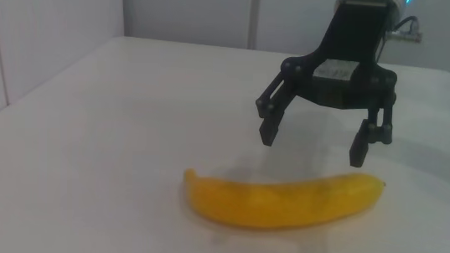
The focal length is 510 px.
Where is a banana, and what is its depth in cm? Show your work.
Location: (282, 201)
Opposite edges: (186, 198), (375, 203)
Apparent span = √((375 − 186)² + (203 − 198)²) = 189 px
True span ≈ 17.0 cm
Distance = focal length × true span / apparent span = 510 × 17.0 / 189 = 45.9 cm
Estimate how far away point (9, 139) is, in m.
0.579
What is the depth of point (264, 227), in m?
0.432
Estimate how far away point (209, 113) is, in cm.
64.1
